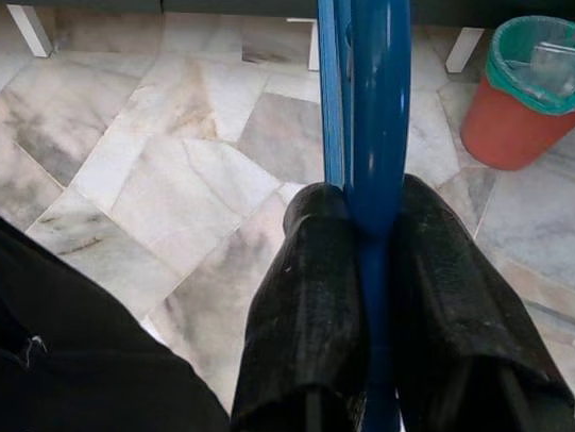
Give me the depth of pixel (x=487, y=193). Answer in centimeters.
100.3cm
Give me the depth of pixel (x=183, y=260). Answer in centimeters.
89.4cm
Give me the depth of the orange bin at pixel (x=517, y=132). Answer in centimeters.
89.9cm
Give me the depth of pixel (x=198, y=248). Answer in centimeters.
90.7cm
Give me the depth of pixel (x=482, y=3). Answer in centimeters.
90.2cm
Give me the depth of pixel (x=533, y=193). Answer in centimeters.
100.9cm
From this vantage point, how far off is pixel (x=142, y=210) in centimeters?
94.3cm
